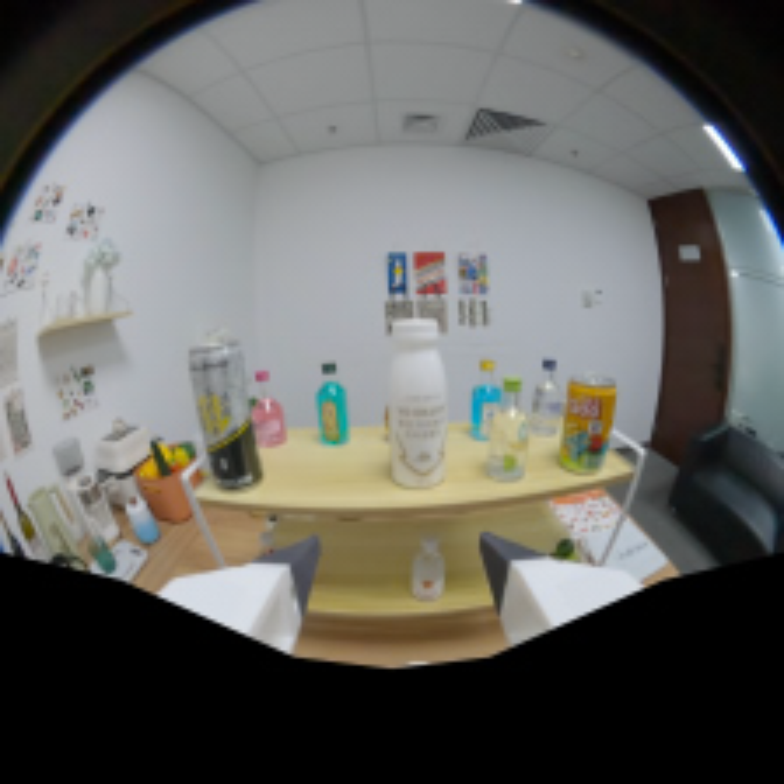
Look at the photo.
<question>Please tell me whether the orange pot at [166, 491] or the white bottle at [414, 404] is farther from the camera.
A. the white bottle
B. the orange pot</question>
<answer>B</answer>
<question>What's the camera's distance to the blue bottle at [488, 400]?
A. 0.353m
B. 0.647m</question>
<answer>A</answer>
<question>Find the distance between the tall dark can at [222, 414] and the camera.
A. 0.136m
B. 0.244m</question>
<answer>B</answer>
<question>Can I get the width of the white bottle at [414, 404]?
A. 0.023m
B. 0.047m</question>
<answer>B</answer>
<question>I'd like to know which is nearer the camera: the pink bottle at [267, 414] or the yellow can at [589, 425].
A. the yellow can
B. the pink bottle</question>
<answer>A</answer>
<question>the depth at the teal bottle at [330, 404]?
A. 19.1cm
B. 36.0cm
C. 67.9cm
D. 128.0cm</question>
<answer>B</answer>
